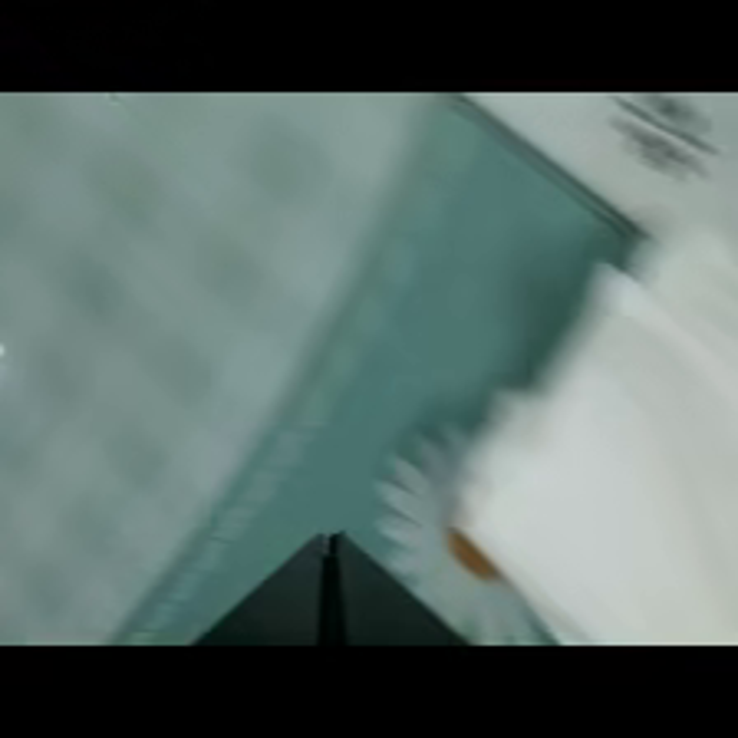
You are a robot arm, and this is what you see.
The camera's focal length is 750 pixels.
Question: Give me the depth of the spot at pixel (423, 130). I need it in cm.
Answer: 43.2 centimeters

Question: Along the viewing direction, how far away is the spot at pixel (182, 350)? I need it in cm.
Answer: 49.3 centimeters

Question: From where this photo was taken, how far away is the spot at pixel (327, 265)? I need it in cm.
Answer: 45.3 centimeters

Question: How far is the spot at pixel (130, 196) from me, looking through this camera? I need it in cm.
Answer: 48.7 centimeters

